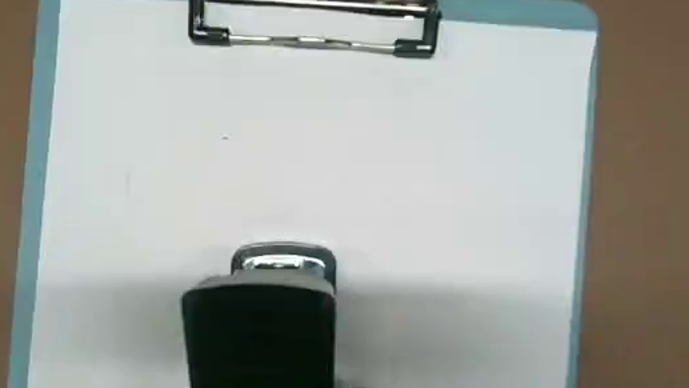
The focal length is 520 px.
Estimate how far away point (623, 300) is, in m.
0.20
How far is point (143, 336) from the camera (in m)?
0.20
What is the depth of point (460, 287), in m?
0.20
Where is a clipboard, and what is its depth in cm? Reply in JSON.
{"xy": [419, 144], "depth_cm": 20.0}
